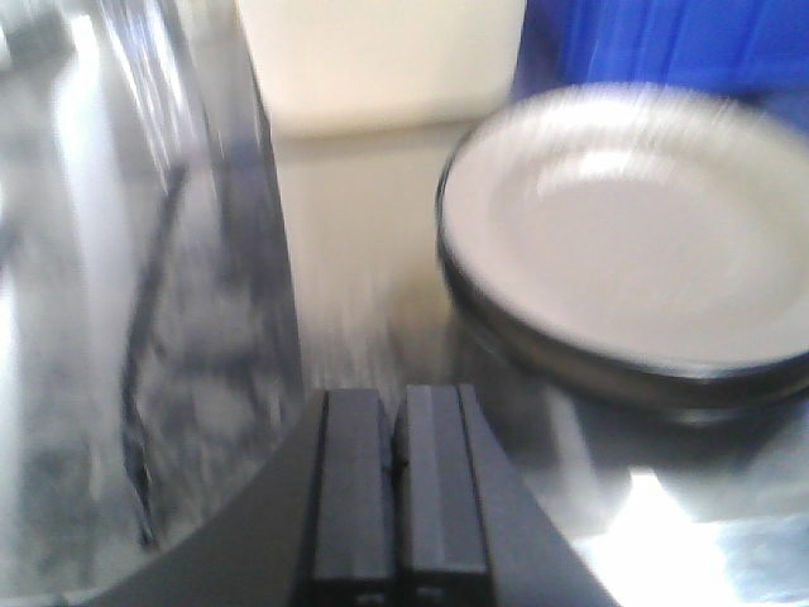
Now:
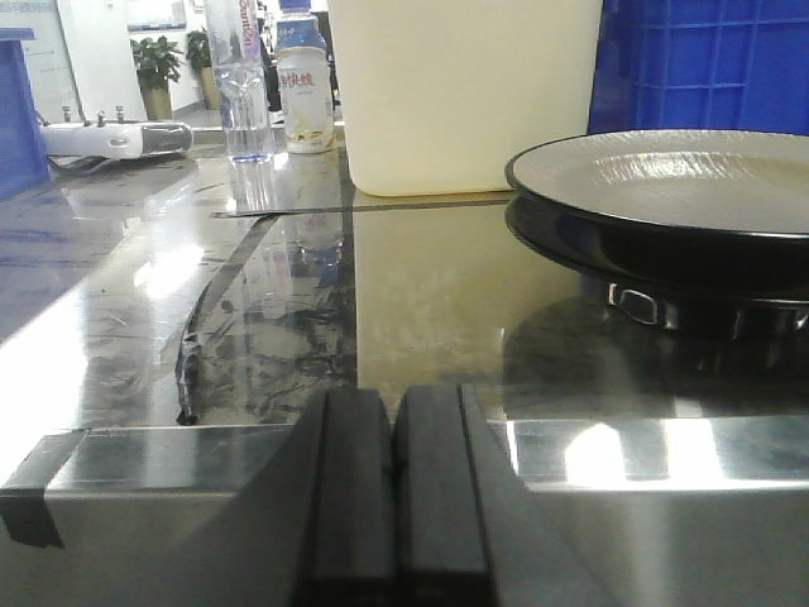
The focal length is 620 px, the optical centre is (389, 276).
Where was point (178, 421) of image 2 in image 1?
[141, 545]
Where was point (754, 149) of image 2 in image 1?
[690, 140]
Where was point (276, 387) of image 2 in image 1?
[228, 481]
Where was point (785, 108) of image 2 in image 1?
[729, 25]
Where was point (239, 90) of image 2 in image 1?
out of view
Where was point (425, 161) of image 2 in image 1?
[348, 97]
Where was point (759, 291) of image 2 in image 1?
[674, 404]
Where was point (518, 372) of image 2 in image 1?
hidden
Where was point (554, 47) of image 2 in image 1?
out of view
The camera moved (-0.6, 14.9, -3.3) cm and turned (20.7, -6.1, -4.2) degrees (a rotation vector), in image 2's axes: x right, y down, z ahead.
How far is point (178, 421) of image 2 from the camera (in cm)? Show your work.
Same point in image 1: (141, 545)
Lens distortion: small
With the camera's turn undone = (141, 545) rotated by (-20.7, 6.1, 4.2) degrees = (130, 832)
Disparity in y = 832 − 421 = 411 px
Pixels from centre = 832 − 276 = 556 px
Depth = (focal length × move down − pixels from centre × move ahead) ÷ disparity = (620 × 14.9 − 556 × (-3.3)) ÷ 411 = (9238 − (-1834.8)) ÷ 411 = 11072.8 ÷ 411 = 26.9 cm
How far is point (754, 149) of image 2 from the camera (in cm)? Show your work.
Same point in image 1: (690, 140)
Lens distortion: small
With the camera's turn undone = (690, 140) rotated by (-20.7, 6.1, 4.2) degrees = (776, 392)
Disparity in y = 392 − 149 = 243 px
Pixels from centre = 392 − 276 = 116 px
Depth = (focal length × move down − pixels from centre × move ahead) ÷ disparity = (620 × 14.9 − 116 × (-3.3)) ÷ 243 = (9238 − (-382.8)) ÷ 243 = 9620.8 ÷ 243 = 39.6 cm
